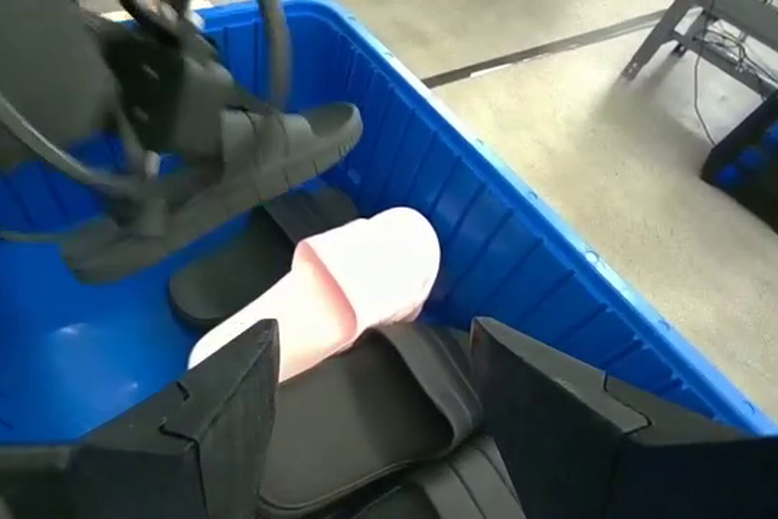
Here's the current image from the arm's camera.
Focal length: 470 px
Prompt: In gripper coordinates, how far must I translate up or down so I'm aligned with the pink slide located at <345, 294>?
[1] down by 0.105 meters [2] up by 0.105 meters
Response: 1

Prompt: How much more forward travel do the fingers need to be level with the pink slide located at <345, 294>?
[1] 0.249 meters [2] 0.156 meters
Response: 1

